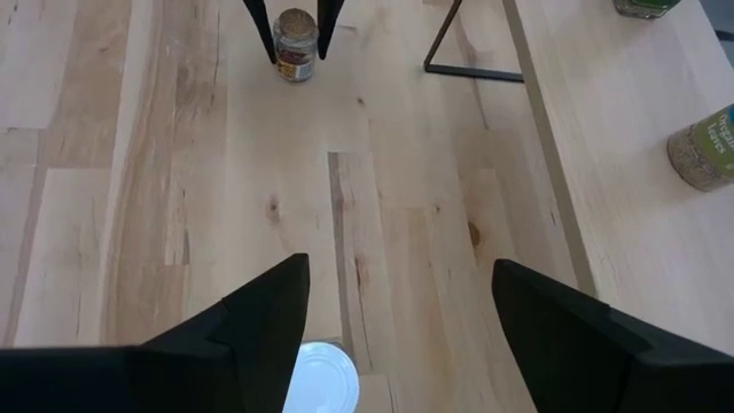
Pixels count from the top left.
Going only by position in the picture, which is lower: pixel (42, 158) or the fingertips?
the fingertips

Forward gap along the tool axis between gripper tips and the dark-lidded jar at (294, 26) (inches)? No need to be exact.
10

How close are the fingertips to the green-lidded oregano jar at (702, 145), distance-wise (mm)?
236

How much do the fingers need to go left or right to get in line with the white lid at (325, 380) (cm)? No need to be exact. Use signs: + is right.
-3

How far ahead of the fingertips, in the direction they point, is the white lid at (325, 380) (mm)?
49

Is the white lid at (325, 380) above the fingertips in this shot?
no

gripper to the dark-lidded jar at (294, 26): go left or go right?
left

